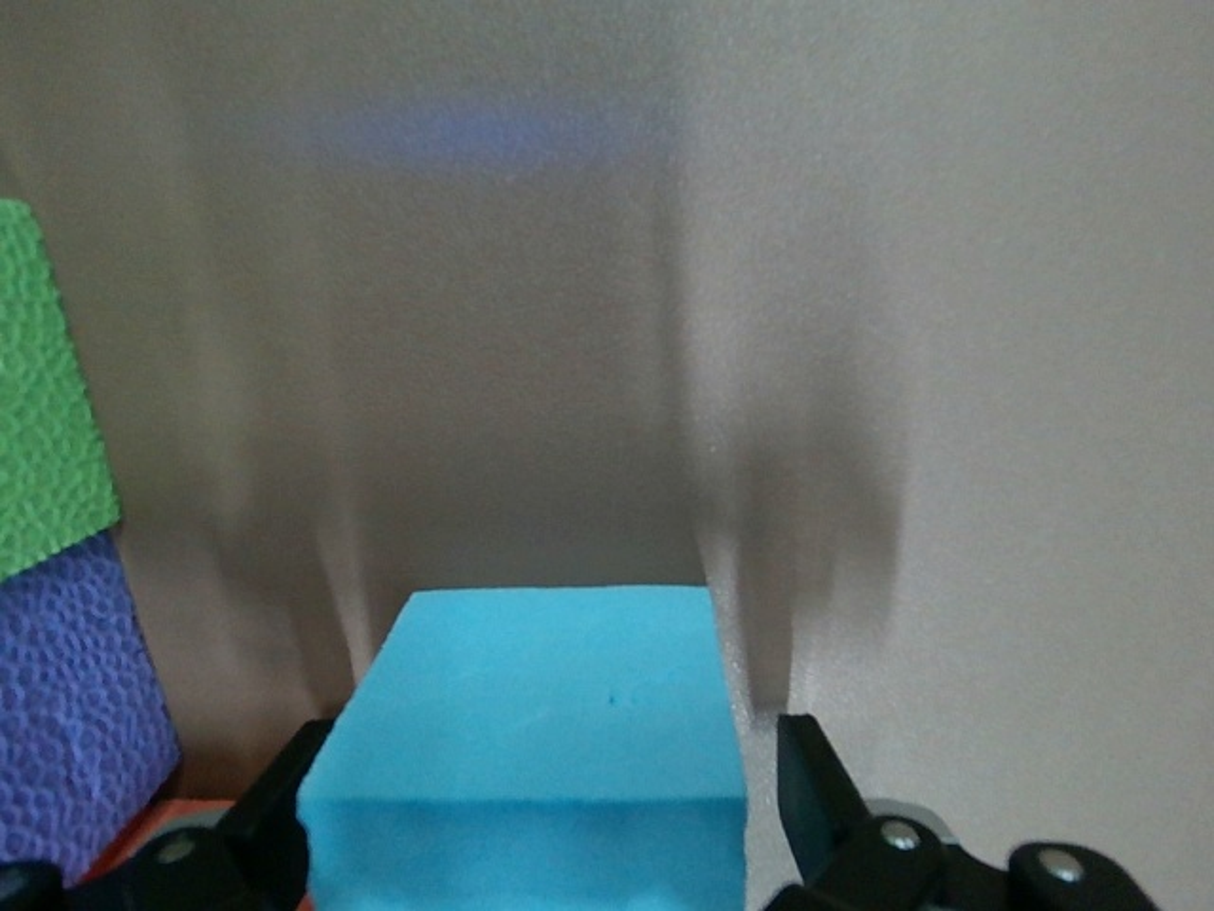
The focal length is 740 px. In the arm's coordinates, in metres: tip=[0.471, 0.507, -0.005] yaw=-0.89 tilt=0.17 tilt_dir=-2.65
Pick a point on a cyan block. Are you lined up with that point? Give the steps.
Cyan block: at (533, 733)
Spot straight below the gripper: (562, 725)
Offset right in the image ≈ 0.001 m
Offset up in the image ≈ 0.031 m
Image right, in the arm's axes = (cos(yaw), sin(yaw)) = (cos(-0.89), sin(-0.89)) = (0.629, -0.777)
Image up, in the arm's axes = (-sin(yaw), cos(yaw)) = (0.777, 0.629)
Move = offset right × image right + offset up × image up = 0.001 × (0.629, -0.777) + 0.031 × (0.777, 0.629) = (0.025, 0.019) m
Goal = tip + move = (0.471, 0.507) + (0.025, 0.019) = (0.496, 0.526) m
Distance to move = √(0.025² + 0.019²) = 0.031 m
Lined up (within 0.02 m)? 0.031 ≥ 0.02, so no
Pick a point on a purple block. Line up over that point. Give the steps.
Purple block: at (78, 705)
Spot straight below the gripper: (562, 725)
Offset right in the image ≈ -0.089 m
Offset up in the image ≈ 0.021 m
Image right, in the arm's axes = (cos(yaw), sin(yaw)) = (cos(-0.89), sin(-0.89)) = (0.629, -0.777)
Image up, in the arm's axes = (-sin(yaw), cos(yaw)) = (0.777, 0.629)
Move = offset right × image right + offset up × image up = -0.089 × (0.629, -0.777) + 0.021 × (0.777, 0.629) = (-0.040, 0.082) m
Goal = tip + move = (0.471, 0.507) + (-0.040, 0.082) = (0.431, 0.589) m
Distance to move = √((-0.040)² + 0.082²) = 0.091 m
Lined up before moving (within 0.02 m)? 0.091 ≥ 0.02, so no
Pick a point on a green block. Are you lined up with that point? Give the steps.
Green block: at (50, 380)
Spot straight below the gripper: (562, 725)
Offset right in the image ≈ -0.090 m
Offset up in the image ≈ 0.081 m
Image right, in the arm's axes = (cos(yaw), sin(yaw)) = (cos(-0.89), sin(-0.89)) = (0.629, -0.777)
Image up, in the arm's axes = (-sin(yaw), cos(yaw)) = (0.777, 0.629)
Move = offset right × image right + offset up × image up = -0.090 × (0.629, -0.777) + 0.081 × (0.777, 0.629) = (0.006, 0.121) m
Goal = tip + move = (0.471, 0.507) + (0.006, 0.121) = (0.477, 0.628) m
Distance to move = √(0.006² + 0.121²) = 0.121 m
Lined up (within 0.02 m)? 0.121 ≥ 0.02, so no
